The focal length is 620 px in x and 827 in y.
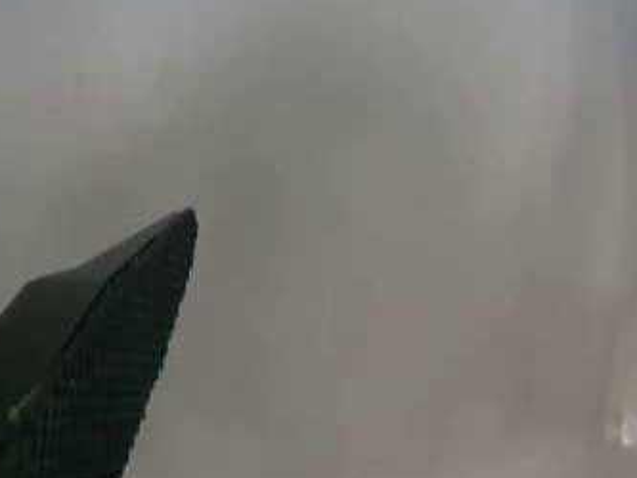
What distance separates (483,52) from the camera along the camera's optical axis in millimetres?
451

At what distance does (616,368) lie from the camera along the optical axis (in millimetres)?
503

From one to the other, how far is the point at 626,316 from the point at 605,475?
116 mm

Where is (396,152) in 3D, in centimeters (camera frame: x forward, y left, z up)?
(47.5, -6.2, 5.0)

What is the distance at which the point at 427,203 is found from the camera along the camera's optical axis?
0.483 metres

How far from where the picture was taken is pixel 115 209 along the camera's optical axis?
50.6 centimetres

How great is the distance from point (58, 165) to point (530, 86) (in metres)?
0.364

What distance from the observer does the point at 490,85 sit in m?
0.457

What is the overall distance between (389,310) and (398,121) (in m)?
0.117

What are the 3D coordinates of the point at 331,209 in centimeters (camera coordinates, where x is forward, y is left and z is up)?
(49.1, -1.2, 1.7)

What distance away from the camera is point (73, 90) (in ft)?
1.596

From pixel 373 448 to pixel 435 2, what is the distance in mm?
285

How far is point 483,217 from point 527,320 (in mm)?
78

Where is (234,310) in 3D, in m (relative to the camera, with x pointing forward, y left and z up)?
(0.519, 0.066, -0.044)

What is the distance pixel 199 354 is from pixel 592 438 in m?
0.341

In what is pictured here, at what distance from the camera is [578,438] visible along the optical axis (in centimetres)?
52.1

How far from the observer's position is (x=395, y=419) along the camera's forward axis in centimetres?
53.2

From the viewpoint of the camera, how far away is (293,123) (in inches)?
18.78
